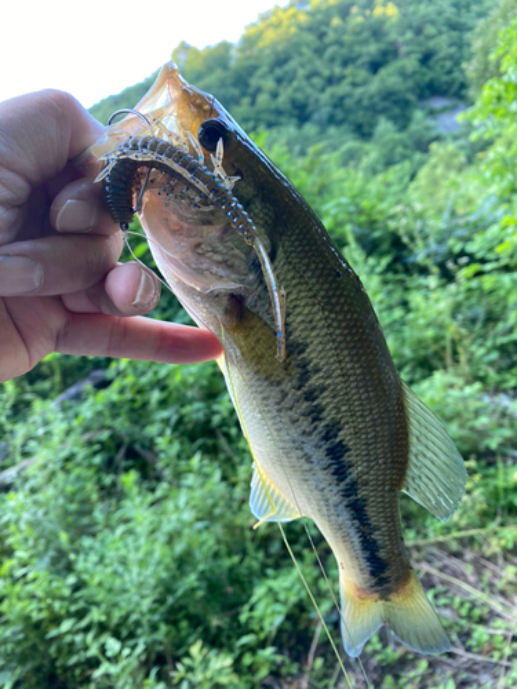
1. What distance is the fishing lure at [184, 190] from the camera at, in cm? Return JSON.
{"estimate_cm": 19.3}
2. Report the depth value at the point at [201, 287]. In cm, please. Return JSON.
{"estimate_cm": 22.8}
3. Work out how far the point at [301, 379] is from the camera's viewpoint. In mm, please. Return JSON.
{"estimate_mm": 230}
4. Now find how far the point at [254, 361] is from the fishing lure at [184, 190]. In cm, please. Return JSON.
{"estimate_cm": 9.0}
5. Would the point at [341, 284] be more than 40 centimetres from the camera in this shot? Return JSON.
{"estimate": false}
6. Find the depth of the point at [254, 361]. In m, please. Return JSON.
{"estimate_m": 0.236}
